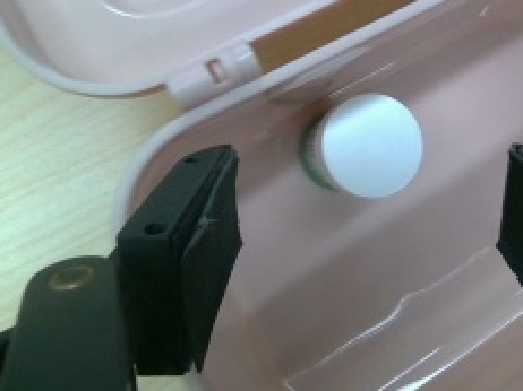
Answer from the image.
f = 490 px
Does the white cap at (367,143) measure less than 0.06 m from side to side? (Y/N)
Y

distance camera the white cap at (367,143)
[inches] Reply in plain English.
Seen from the camera, the white cap at (367,143) lies at a depth of 7.3 in.

